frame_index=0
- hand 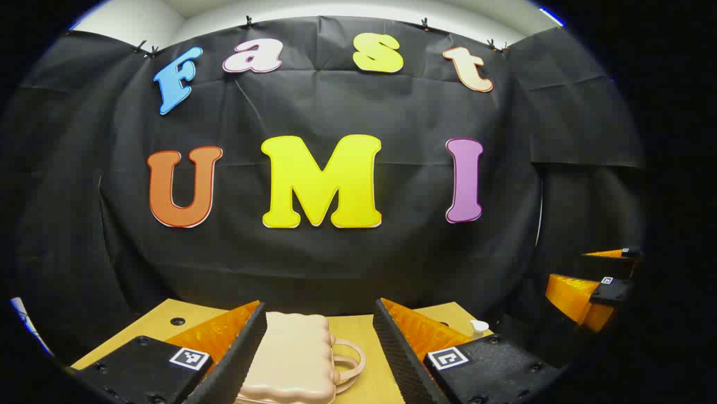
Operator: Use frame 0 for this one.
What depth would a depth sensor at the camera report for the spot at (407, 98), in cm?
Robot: 64.9 centimetres
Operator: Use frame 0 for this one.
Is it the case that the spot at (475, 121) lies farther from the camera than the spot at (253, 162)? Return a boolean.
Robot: True
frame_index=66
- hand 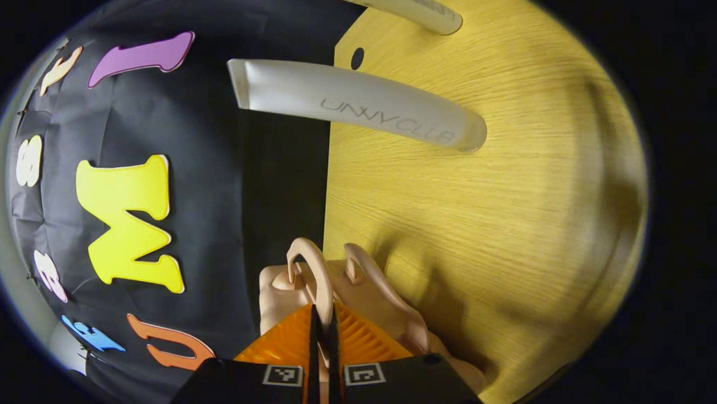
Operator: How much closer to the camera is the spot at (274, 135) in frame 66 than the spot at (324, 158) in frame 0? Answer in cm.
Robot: 22.3 centimetres
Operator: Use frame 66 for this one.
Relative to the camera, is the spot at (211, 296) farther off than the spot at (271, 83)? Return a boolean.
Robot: True
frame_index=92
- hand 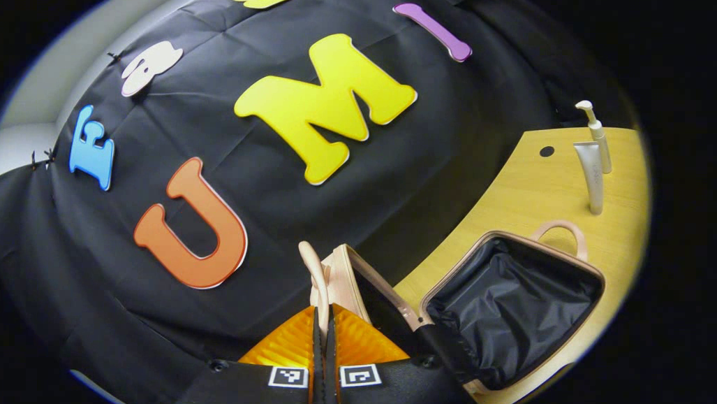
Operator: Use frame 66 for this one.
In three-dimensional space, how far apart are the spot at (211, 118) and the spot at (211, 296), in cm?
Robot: 42.3 centimetres
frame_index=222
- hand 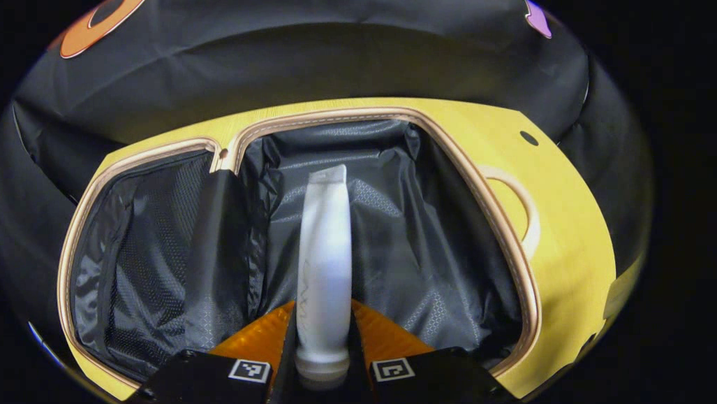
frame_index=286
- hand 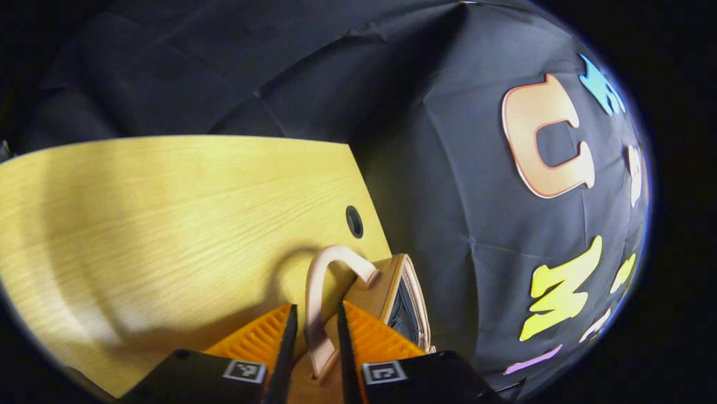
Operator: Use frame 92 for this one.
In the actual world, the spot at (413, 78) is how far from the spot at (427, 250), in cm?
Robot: 48.6 centimetres
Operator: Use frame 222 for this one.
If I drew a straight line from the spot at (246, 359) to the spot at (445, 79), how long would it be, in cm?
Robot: 53.1 centimetres
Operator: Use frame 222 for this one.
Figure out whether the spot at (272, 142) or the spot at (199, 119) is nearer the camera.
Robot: The spot at (272, 142)
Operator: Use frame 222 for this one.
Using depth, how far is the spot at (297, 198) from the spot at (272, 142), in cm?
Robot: 7.6 centimetres
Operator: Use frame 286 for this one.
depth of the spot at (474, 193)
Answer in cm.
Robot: 38.8 centimetres
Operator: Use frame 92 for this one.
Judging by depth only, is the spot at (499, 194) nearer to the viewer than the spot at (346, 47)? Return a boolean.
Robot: False
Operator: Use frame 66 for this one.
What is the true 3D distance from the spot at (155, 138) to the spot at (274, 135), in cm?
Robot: 25.0 centimetres
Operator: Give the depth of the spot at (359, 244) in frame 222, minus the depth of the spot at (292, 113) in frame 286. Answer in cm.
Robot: -23.0 centimetres
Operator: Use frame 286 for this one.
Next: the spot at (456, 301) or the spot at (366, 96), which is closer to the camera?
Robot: The spot at (366, 96)
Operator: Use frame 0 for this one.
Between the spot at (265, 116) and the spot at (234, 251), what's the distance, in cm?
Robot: 47.0 centimetres
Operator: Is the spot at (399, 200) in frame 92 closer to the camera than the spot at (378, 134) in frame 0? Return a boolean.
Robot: True
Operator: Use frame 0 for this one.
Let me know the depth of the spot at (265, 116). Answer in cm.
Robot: 57.3 centimetres
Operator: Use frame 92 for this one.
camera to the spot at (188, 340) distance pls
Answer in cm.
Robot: 35.7 centimetres
